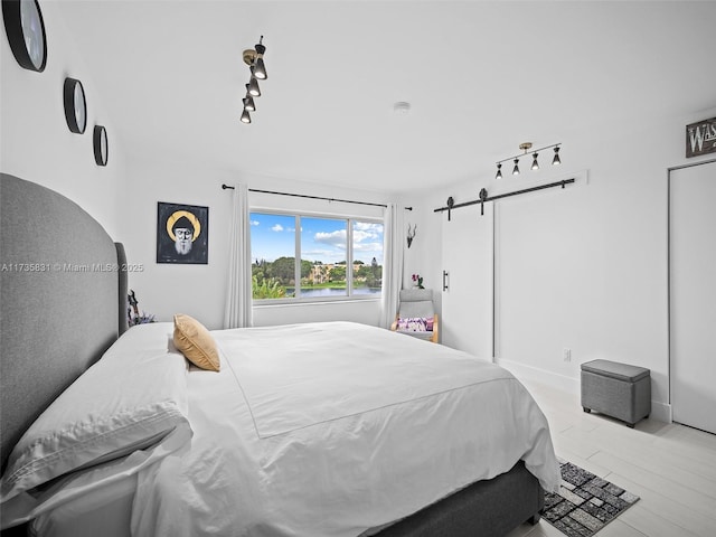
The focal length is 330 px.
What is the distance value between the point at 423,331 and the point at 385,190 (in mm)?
2274

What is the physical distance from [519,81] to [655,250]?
1988 millimetres

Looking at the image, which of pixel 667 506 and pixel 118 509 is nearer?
pixel 118 509

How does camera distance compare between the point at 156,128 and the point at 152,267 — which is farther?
the point at 152,267

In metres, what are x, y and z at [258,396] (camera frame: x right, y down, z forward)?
(-0.43, 0.55, 1.43)

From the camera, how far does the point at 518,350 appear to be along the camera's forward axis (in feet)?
13.3

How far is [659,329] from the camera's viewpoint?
2.88 meters

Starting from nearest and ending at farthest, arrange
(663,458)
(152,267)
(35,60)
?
(35,60) → (663,458) → (152,267)

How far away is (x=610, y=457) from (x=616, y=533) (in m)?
0.80

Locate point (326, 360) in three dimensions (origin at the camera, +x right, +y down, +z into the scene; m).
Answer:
(-0.19, 0.56, 2.01)

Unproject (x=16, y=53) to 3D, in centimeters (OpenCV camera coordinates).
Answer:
(-116, -73, 113)

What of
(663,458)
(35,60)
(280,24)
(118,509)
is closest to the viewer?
(118,509)

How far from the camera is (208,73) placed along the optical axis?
7.01 ft

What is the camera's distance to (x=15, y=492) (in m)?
0.79

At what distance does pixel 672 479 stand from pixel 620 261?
1.81m

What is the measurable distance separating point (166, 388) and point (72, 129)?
59.8 inches

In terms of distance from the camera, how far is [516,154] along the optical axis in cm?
363

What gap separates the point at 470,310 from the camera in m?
4.69

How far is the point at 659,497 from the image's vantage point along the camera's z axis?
6.25ft

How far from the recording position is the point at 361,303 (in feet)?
17.1

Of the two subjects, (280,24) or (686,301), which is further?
(686,301)

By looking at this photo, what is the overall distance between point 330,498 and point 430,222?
15.8 ft

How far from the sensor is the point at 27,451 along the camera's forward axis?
84 cm
